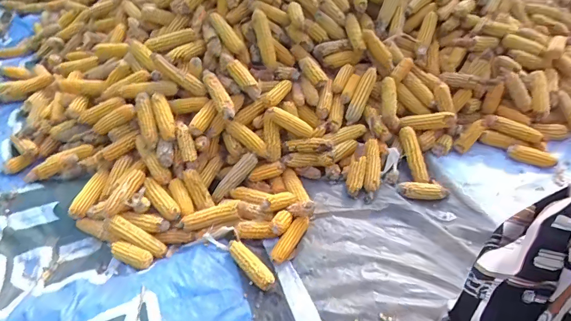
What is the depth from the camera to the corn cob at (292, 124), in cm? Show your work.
Opposite edges: (268, 108), (310, 136)
Actual size across the view ≈ 16.6 cm
Size in pixels = √((310 - 268)² + (136 - 108)²) = 50 px
Focal length ≈ 370 px
Distance from the camera = focal length · actual size / size in pixels = 370 · 16.6 / 50 = 122.8 cm
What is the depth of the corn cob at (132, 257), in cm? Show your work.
Opposite edges: (110, 246), (151, 264)
Actual size across the view ≈ 12.3 cm
Size in pixels = √((151 - 110)² + (264 - 246)²) = 45 px
Distance from the camera = focal length · actual size / size in pixels = 370 · 12.3 / 45 = 101.1 cm
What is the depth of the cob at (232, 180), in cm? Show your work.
Opposite edges: (254, 154), (214, 200)
Actual size across the view ≈ 19.3 cm
Size in pixels = √((254 - 214)² + (200 - 154)²) = 61 px
Distance from the camera = focal length · actual size / size in pixels = 370 · 19.3 / 61 = 117.1 cm
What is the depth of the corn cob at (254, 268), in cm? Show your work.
Opposite edges: (230, 241), (270, 287)
Actual size across the view ≈ 16.5 cm
Size in pixels = √((270 - 230)² + (287 - 241)²) = 61 px
Distance from the camera = focal length · actual size / size in pixels = 370 · 16.5 / 61 = 100.1 cm
